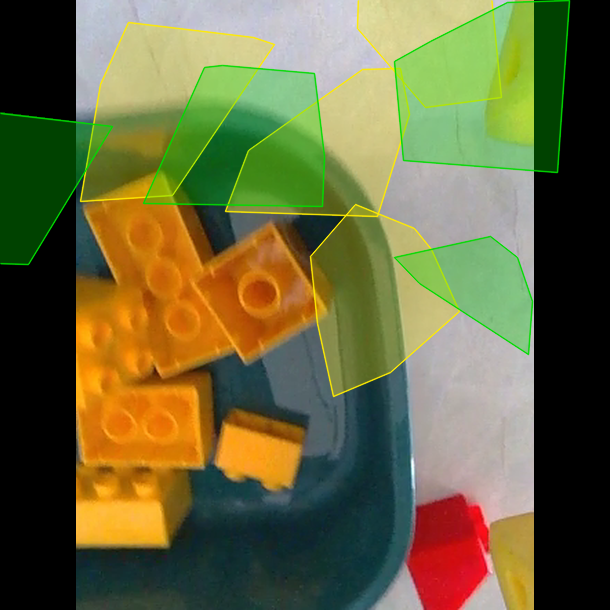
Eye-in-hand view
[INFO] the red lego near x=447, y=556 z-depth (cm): 19.1
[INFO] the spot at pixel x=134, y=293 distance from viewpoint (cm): 18.3
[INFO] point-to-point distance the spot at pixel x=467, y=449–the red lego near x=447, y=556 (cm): 4.4
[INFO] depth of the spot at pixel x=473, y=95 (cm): 19.2
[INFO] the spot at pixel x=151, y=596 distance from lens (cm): 18.8
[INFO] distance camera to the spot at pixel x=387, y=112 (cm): 19.6
